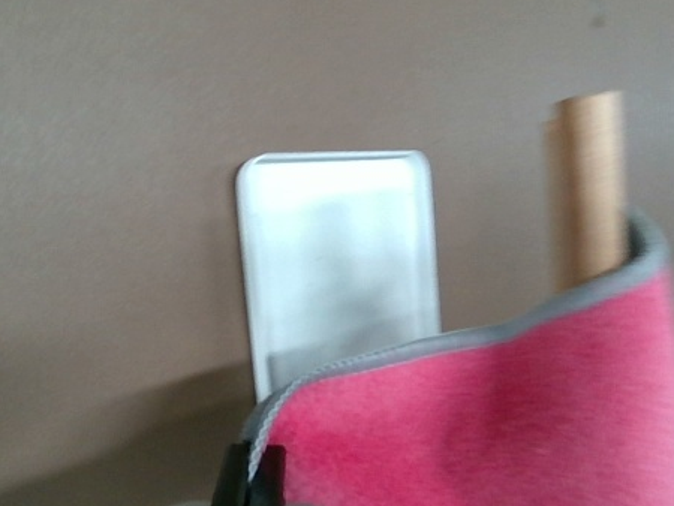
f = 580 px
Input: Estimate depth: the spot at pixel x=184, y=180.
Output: Close to 0.216 m.
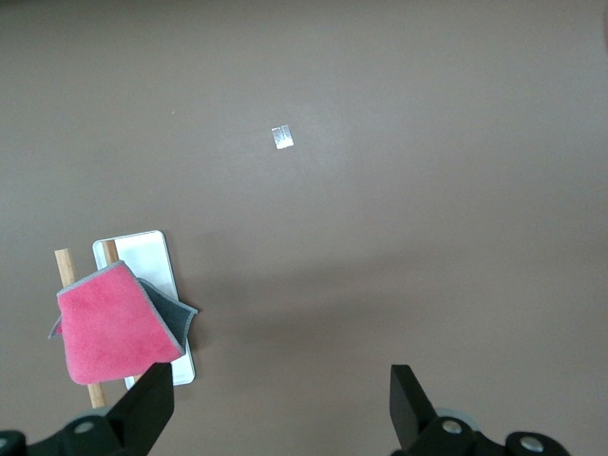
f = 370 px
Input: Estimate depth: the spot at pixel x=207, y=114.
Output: Close to 0.527 m.
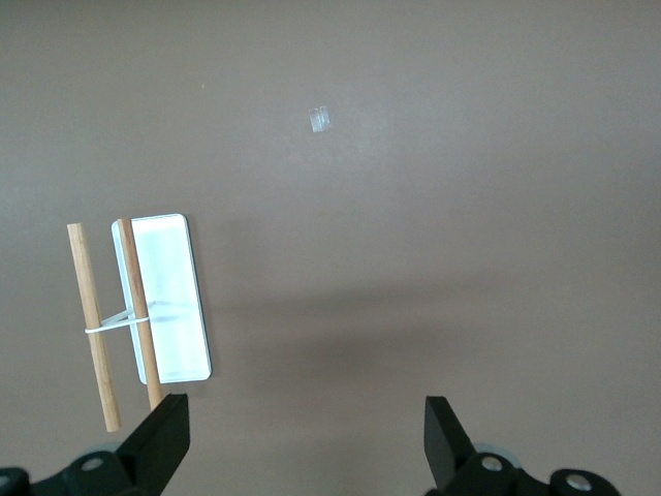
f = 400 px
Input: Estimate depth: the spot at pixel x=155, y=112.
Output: Close to 0.533 m.
